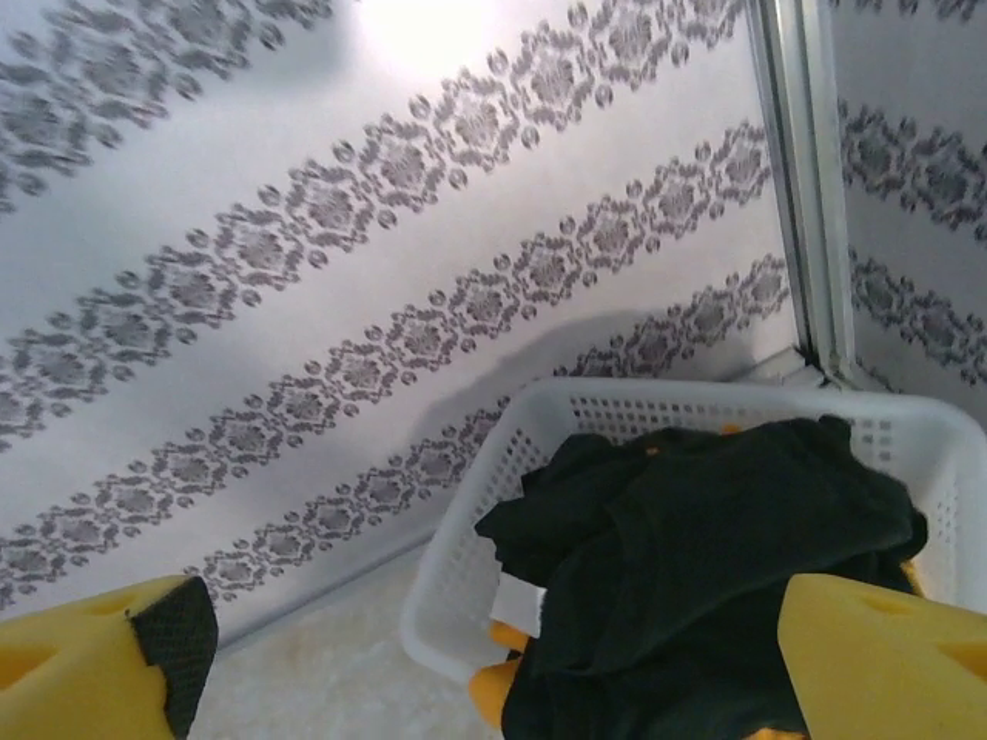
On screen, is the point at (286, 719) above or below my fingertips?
below

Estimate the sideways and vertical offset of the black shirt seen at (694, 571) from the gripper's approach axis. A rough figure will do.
right by 11 cm, down by 16 cm

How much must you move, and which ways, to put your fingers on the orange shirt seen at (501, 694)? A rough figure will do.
right by 1 cm, down by 27 cm, forward by 18 cm

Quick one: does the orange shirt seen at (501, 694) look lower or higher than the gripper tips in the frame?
lower

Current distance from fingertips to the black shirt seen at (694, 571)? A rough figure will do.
27 cm

